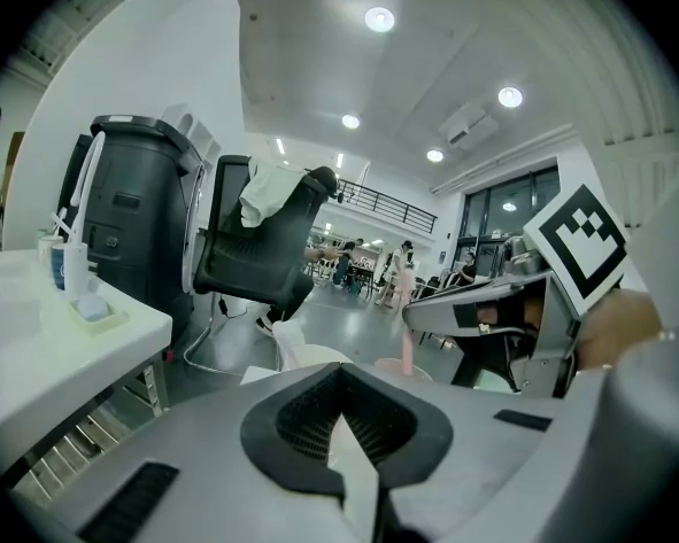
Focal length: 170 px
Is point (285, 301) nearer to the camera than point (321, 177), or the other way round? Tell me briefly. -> Point (285, 301) is closer to the camera.
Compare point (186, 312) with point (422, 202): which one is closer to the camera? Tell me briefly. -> I'd say point (186, 312).
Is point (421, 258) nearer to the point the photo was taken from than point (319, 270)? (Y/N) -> N
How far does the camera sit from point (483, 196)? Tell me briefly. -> It's 4.44 m away.
